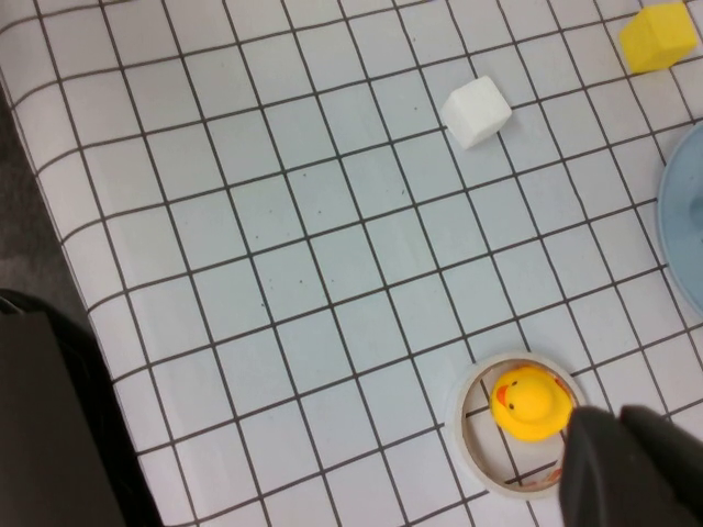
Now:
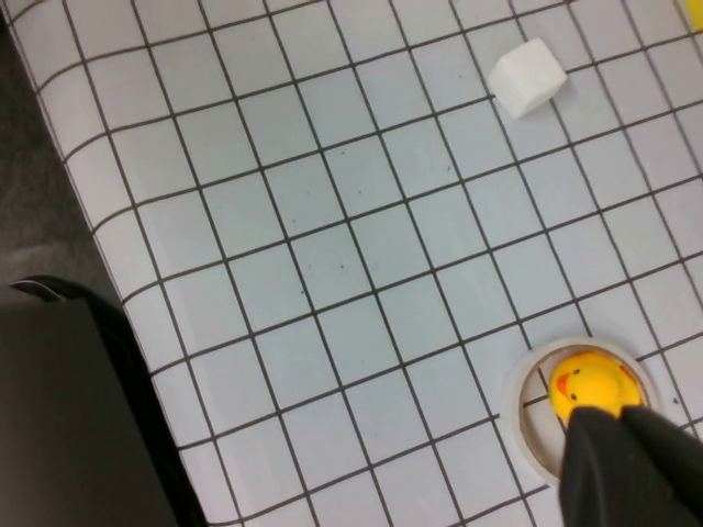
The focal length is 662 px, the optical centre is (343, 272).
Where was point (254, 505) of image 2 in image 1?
[209, 508]
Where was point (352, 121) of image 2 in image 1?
[314, 145]
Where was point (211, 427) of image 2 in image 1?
[170, 432]
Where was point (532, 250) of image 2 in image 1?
[477, 271]
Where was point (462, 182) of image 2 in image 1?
[415, 206]
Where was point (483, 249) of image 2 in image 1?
[433, 269]
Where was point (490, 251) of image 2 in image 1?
[439, 271]
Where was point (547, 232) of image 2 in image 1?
[492, 254]
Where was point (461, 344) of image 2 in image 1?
[411, 357]
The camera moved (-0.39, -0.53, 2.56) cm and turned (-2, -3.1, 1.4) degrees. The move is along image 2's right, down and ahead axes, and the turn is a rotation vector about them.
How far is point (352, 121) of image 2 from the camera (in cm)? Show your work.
Match in image 1: (314, 145)
Lens distortion: small
Without the rotation = (314, 145) rotated by (2, 3.1, -1.4) degrees = (346, 121)
Parallax in x = 346 - 352 = -6 px, too small to triangulate
Depth: about 43.3 cm
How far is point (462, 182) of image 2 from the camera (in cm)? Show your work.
Match in image 1: (415, 206)
Lens distortion: small
Without the rotation = (415, 206) rotated by (2, 3.1, -1.4) degrees = (450, 180)
Parallax in x = 450 - 462 = -12 px
Pixels from centre = 450 - 343 = 107 px
Depth = (focal length * move right - pixels from centre * move ahead) / parallax = (662 * (-0.39) - 107 * 2.56) / (-12) = (-258.18 - 273.92) / (-12) = -532.1 / (-12) = 44.3 cm
